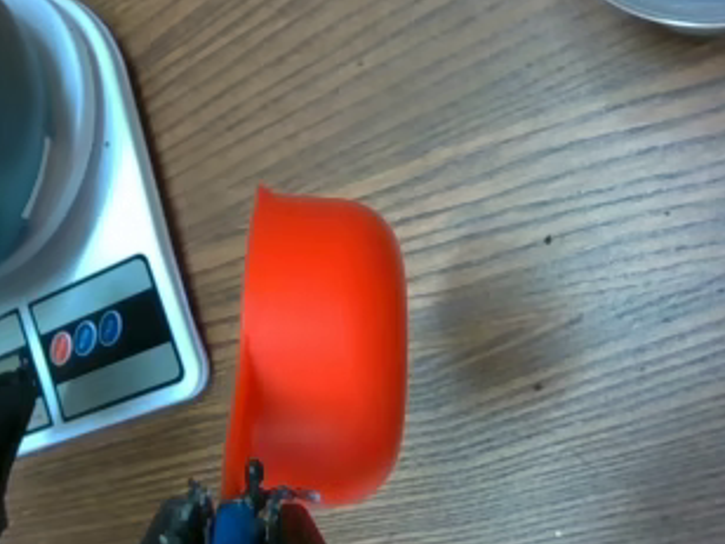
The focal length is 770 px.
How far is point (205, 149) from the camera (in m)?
0.336
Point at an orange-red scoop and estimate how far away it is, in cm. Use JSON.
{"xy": [318, 401], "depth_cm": 12.8}
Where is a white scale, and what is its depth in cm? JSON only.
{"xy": [78, 312], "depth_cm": 33.3}
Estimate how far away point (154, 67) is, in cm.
35.4
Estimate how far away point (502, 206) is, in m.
0.275
